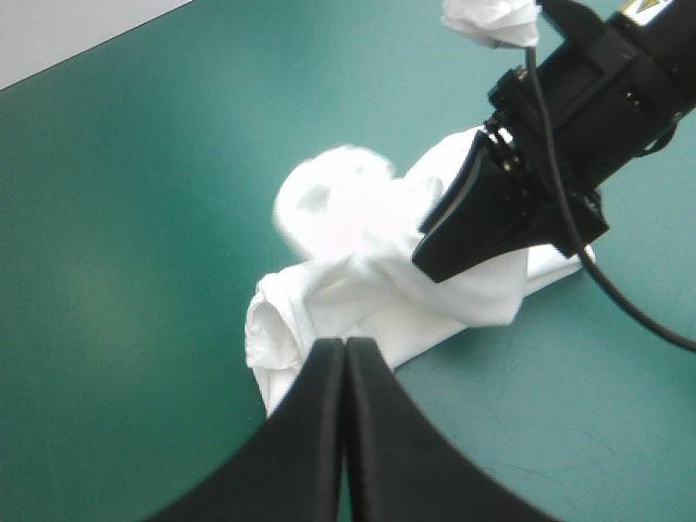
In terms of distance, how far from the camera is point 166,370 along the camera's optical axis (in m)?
0.447

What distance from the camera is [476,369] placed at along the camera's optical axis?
1.353 ft

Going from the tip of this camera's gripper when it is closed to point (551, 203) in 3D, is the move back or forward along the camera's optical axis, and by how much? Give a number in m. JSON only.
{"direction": "forward", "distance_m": 0.137}

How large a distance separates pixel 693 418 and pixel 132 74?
0.584 m

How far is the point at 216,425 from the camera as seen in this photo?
42.5 centimetres

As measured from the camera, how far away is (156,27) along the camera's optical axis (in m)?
0.588

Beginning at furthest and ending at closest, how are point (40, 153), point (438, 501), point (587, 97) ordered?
point (40, 153) > point (587, 97) > point (438, 501)

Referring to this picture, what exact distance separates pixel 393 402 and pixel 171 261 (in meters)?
0.427

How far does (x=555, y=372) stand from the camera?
404 mm

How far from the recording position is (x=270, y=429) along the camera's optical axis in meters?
0.080

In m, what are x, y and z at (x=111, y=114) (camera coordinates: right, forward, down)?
(-0.237, 0.553, -0.122)

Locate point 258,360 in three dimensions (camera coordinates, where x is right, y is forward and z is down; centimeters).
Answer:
(-6.2, 39.0, 9.2)

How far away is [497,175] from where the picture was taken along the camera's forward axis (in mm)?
264

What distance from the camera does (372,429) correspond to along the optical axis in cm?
8.0

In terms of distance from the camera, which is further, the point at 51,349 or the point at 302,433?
the point at 51,349

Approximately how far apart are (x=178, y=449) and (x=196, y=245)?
6.70 inches

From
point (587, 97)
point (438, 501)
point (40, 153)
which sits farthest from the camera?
point (40, 153)

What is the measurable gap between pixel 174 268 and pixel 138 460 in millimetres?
157

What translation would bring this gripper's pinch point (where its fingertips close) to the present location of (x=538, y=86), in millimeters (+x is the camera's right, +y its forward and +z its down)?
(90, 133, -101)

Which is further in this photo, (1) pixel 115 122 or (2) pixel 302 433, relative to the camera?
(1) pixel 115 122

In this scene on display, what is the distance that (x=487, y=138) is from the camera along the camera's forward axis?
27.6 cm

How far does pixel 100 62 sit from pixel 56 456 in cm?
39.2

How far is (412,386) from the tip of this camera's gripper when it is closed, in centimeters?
31.1

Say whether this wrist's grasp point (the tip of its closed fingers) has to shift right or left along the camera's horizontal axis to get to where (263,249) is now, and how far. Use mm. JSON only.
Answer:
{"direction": "left", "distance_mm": 72}

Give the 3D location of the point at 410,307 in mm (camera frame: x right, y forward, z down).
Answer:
(53, 427, 58)

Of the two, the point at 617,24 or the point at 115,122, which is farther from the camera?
the point at 115,122

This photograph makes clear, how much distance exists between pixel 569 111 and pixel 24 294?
0.475 m
